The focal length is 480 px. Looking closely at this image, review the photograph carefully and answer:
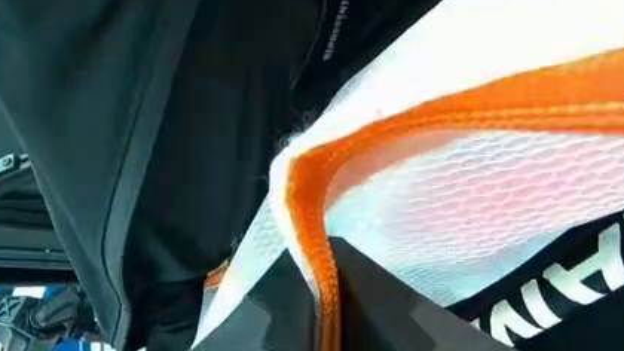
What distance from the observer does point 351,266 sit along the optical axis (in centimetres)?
8.8

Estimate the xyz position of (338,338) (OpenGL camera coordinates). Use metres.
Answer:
(0.004, -0.028, -0.084)

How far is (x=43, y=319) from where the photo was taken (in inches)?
24.51

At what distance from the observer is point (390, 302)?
0.073 metres

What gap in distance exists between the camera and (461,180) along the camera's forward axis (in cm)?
11.4

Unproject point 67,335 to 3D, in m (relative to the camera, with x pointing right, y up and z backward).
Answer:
(-0.341, -0.223, -0.644)

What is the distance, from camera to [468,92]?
9.3 cm

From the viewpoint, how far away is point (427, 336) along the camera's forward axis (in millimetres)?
64

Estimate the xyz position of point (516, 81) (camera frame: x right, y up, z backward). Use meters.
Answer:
(0.038, 0.018, -0.093)

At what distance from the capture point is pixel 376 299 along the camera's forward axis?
7.5 cm

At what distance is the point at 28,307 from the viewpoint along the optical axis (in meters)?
0.623

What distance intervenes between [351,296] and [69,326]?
69.0 cm

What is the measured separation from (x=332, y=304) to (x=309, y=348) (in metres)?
0.019

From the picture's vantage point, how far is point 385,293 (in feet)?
0.251
